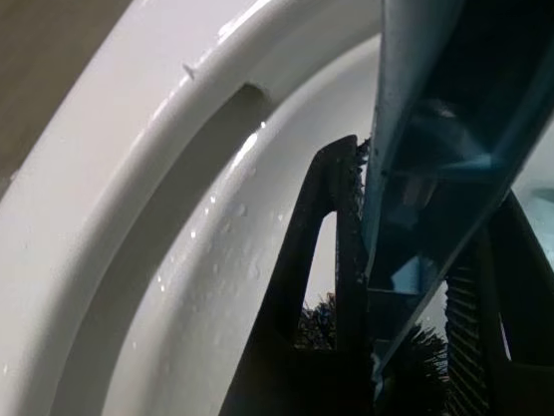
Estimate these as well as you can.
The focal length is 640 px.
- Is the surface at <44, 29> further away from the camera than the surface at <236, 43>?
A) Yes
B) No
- A) Yes
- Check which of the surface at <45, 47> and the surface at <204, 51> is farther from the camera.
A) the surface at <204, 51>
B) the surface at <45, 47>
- B) the surface at <45, 47>
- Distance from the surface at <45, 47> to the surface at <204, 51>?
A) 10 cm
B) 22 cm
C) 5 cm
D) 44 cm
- D) 44 cm
